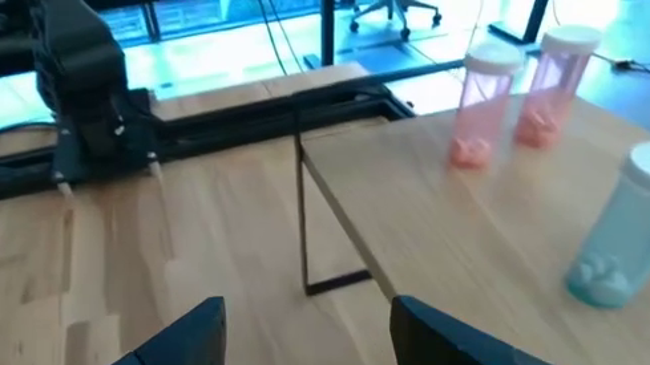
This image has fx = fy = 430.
<question>Which is safer from a crop that removes the top part of the photo, the pink bottle located at <572, 40> or the light blue bottle located at <642, 224>?</question>
<answer>the light blue bottle</answer>
<question>If something moved straight from the lens to each object at the same pace, which trip, to the light blue bottle located at <642, 224> or the pink bottle located at <572, 40>, would be quicker?</question>
<answer>the light blue bottle</answer>
